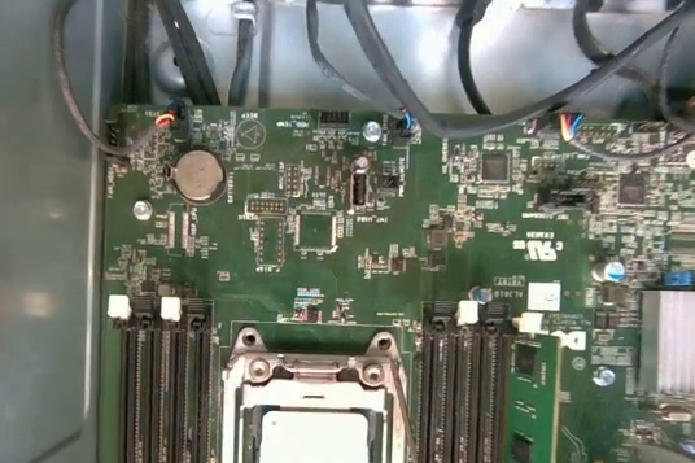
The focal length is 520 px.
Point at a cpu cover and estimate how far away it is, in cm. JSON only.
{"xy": [307, 366], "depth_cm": 20.8}
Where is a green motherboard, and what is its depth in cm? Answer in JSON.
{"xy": [314, 174], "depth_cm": 21.4}
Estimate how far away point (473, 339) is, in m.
0.21
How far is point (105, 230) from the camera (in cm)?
21.5
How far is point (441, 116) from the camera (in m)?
0.21
